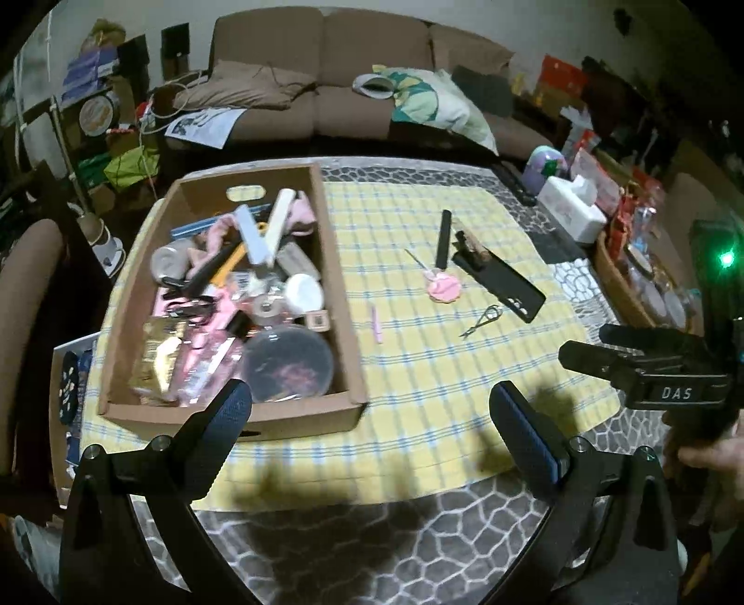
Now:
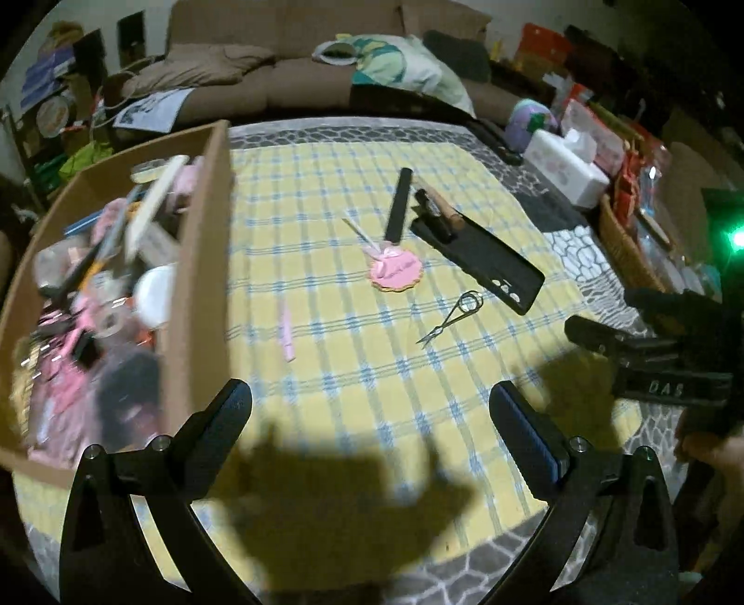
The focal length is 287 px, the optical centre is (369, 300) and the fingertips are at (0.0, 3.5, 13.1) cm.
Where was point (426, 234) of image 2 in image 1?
[463, 264]
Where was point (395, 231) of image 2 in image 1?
[442, 261]
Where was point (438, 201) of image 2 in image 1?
[472, 240]
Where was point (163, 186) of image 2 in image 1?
[283, 214]
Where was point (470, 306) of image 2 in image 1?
[493, 315]
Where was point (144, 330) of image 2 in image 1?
[291, 316]
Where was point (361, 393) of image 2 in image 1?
[426, 365]
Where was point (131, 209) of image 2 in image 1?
[259, 227]
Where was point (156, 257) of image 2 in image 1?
[292, 265]
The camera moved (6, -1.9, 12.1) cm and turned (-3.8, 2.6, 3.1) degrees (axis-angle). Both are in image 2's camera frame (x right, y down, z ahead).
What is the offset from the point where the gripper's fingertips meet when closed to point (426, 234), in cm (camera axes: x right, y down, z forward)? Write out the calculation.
Same point in image 1: (463, 264)
Lens distortion: too large to triangulate
Estimated depth ≈ 30.8 cm
Right of the camera ≈ 6.2 cm
Down from the camera ≈ -7.3 cm
From the fingertips = (right, down, depth) − fingertips = (6.2, -7.3, 30.8) − (0.0, 3.5, 13.1) = (6.2, -10.8, 17.7) cm
Between the fingers? no
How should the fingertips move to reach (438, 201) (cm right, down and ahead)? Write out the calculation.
Same point in image 1: (472, 240)
Lens distortion: too large to triangulate
Estimated depth ≈ 31.1 cm
Right of the camera ≈ 7.9 cm
Down from the camera ≈ -11.3 cm
From the fingertips = (right, down, depth) − fingertips = (7.9, -11.3, 31.1) − (0.0, 3.5, 13.1) = (7.9, -14.8, 18.0) cm
Between the fingers? no
